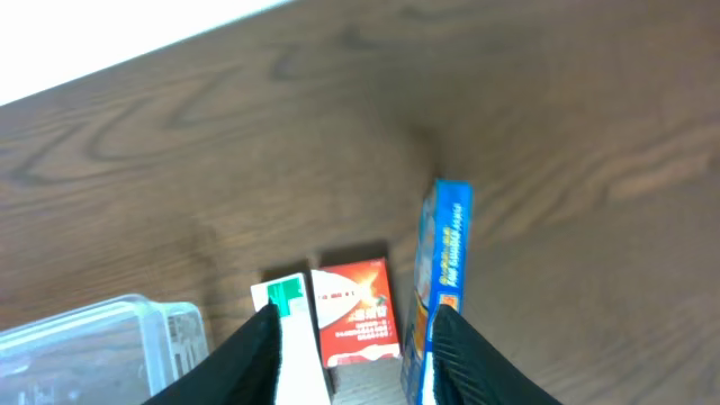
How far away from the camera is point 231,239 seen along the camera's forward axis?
1.260ft

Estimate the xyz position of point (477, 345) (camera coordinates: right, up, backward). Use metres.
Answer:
(0.023, -0.028, -0.071)

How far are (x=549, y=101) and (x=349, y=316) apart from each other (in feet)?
0.969

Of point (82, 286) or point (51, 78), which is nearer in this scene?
point (82, 286)

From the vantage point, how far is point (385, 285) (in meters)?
0.324

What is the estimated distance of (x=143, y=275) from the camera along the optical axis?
38.7cm

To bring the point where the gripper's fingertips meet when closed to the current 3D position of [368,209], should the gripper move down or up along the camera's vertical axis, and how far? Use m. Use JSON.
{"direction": "up", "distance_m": 0.026}

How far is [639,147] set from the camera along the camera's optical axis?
0.356m

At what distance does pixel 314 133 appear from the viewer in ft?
1.305

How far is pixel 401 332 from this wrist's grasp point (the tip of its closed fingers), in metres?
0.269

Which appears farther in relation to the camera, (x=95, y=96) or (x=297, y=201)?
(x=95, y=96)

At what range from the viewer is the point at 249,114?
41.1 cm

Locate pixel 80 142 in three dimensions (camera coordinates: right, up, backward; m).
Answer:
(-0.328, 0.070, -0.429)

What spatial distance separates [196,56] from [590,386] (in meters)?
0.535

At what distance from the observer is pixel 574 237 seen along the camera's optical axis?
346 millimetres

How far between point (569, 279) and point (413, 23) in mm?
315

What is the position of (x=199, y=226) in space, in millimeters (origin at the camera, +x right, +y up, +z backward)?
(-169, -28, -391)

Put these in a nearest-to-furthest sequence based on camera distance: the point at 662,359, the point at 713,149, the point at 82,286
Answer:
the point at 662,359 → the point at 713,149 → the point at 82,286

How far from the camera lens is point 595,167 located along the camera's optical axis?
0.357 meters

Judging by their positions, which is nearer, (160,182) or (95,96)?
(160,182)

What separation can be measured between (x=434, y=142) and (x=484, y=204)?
8.1cm

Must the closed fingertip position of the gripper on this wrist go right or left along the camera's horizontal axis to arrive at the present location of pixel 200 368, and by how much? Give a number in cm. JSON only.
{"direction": "left", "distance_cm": 2.6}

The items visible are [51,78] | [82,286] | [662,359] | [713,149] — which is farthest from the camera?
[51,78]

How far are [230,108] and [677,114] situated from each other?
0.467 metres

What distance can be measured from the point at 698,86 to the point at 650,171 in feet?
0.339

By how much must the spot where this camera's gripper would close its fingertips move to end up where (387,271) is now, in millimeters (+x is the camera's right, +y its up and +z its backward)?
(31, -35, -264)

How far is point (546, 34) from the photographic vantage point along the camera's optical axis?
391 mm
